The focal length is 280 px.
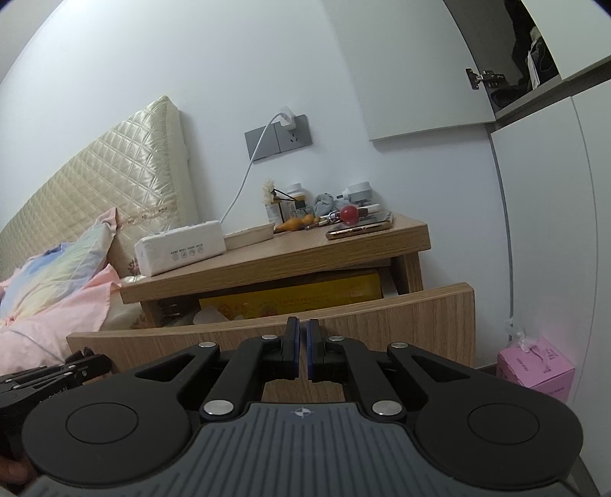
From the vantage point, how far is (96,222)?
69.0cm

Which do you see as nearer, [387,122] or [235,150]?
[387,122]

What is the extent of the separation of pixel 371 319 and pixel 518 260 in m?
0.681

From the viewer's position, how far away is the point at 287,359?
0.091 meters

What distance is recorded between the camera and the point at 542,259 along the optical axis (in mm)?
461

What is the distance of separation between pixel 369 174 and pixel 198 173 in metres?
0.475

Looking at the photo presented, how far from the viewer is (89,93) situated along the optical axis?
2.559 feet

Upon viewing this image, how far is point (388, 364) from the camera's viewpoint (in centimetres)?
8.3

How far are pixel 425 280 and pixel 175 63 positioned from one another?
39.66 inches

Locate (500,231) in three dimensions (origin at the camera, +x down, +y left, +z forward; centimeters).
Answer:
(-6.6, -52.6, 62.7)

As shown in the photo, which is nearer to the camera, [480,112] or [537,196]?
[537,196]

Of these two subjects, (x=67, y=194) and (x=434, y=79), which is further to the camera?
(x=67, y=194)

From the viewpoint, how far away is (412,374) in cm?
7.0

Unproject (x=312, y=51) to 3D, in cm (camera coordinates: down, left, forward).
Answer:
(-55.9, -3.0, 63.5)

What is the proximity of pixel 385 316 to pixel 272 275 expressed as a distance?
0.166m

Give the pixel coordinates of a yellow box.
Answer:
(297, 294)

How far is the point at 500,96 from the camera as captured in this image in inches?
19.34

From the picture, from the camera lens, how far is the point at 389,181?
67.2cm
